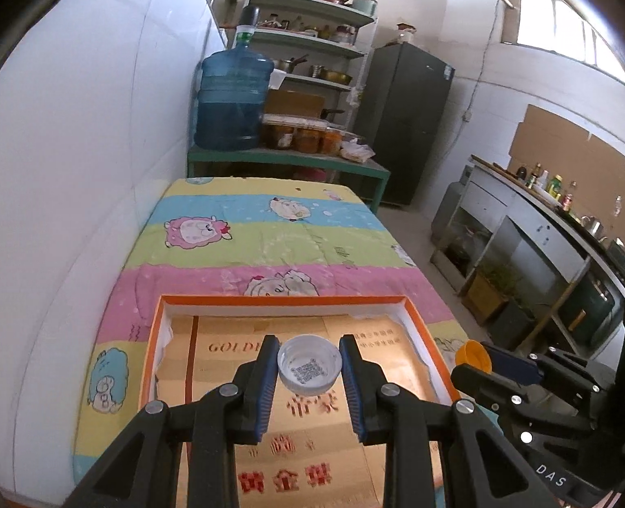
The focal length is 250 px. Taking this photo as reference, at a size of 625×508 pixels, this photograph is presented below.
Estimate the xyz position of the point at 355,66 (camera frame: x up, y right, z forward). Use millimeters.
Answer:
(1598, 358, 1665)

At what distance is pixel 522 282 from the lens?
3.378 ft

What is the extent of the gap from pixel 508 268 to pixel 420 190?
4.227 feet

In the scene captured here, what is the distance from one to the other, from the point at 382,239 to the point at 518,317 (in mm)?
996

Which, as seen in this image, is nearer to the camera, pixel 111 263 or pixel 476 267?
pixel 111 263

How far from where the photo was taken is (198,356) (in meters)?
0.211

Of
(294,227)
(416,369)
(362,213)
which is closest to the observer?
(416,369)

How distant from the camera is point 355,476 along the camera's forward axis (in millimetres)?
146

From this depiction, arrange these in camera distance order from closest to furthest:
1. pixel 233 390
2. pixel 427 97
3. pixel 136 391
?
1. pixel 233 390
2. pixel 136 391
3. pixel 427 97

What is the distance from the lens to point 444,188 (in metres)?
1.959

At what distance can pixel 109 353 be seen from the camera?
0.598ft

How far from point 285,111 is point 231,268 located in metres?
0.825

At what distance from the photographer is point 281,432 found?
0.169m

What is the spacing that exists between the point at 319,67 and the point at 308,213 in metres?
1.845

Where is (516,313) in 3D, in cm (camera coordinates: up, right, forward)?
(-26.1, 100.7, 90.2)

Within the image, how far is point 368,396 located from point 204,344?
0.205 meters

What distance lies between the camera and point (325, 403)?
0.199 meters

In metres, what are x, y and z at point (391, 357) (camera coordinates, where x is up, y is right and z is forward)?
(-0.117, 0.092, 0.260)

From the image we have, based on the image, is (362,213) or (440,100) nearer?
(362,213)

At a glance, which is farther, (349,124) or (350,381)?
(349,124)

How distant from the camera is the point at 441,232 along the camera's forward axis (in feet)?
5.266

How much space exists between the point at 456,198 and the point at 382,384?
1.704m

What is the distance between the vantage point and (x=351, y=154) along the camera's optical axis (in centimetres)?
97.6
